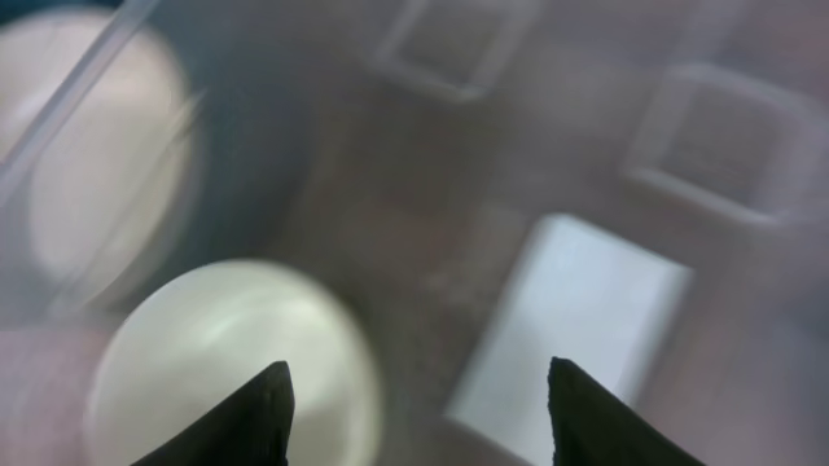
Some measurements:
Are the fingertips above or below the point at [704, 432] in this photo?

above

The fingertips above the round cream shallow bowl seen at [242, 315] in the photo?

no

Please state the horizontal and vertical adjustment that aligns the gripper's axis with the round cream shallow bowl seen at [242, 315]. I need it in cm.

left 8.6 centimetres, down 5.6 centimetres

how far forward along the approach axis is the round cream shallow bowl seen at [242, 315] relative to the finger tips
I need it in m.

0.104 metres

